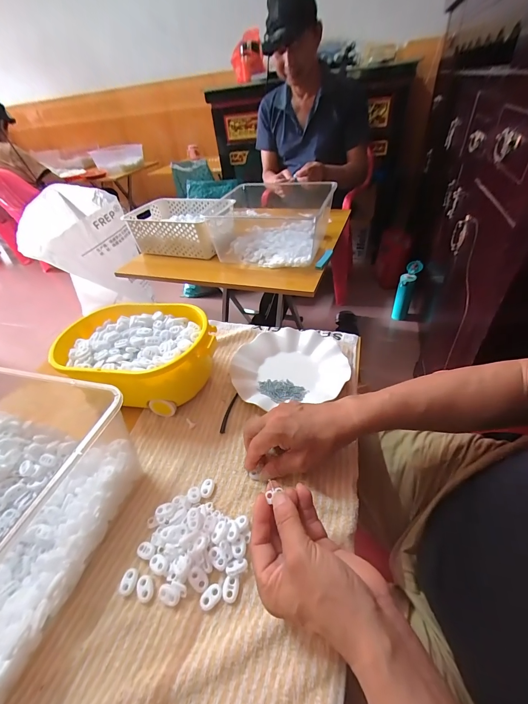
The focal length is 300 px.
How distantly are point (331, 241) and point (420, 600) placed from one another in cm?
86.9

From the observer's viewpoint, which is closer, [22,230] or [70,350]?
[70,350]

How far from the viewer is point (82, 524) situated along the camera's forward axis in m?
0.304

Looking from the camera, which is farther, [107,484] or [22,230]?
[22,230]

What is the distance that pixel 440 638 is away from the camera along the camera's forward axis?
30.4 centimetres

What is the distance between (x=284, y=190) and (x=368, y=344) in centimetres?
71.6

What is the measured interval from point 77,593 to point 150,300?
1.311 m

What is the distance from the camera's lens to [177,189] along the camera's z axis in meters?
1.679

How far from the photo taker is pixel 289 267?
79.9cm

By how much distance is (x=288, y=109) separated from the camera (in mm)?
1163

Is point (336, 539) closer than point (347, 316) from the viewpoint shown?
Yes

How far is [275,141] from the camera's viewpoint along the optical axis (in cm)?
123.3

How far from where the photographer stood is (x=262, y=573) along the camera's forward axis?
0.843 feet

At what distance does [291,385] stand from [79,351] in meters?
0.323

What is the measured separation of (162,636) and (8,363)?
6.363 feet

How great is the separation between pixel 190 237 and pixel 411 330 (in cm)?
105.2

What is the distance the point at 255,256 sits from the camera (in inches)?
33.20

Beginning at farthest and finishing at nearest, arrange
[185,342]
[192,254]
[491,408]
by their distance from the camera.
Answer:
[192,254]
[185,342]
[491,408]

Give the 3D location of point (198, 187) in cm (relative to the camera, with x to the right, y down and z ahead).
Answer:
(-31.8, -79.9, 144.9)

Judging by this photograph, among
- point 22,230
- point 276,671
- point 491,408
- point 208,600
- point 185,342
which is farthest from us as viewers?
point 22,230

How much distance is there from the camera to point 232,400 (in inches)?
18.60

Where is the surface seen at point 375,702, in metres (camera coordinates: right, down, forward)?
(0.070, 0.221, 0.188)

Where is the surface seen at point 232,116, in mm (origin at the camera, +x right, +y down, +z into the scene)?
(-157, -1185, 1506)
